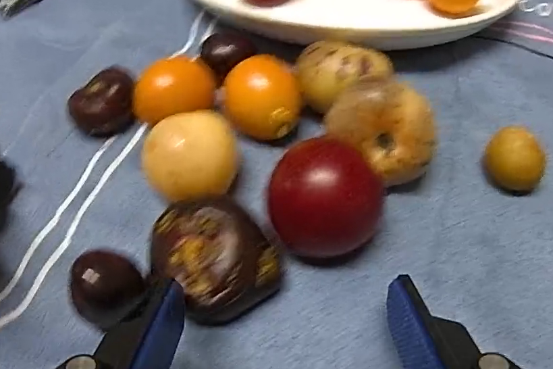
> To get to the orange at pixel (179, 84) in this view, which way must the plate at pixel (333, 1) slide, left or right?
Left
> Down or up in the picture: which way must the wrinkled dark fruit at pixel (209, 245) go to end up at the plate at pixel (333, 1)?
Up
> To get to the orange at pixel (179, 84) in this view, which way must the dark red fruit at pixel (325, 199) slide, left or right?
Left
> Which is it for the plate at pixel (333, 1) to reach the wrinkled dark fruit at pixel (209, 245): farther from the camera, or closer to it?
Closer
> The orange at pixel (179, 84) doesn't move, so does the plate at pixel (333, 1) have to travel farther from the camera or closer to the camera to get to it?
Closer
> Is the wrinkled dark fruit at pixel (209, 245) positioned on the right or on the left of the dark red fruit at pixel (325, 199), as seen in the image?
Left
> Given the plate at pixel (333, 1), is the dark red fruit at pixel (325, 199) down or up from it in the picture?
Down
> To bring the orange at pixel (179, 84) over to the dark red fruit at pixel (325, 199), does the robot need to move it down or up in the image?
Down
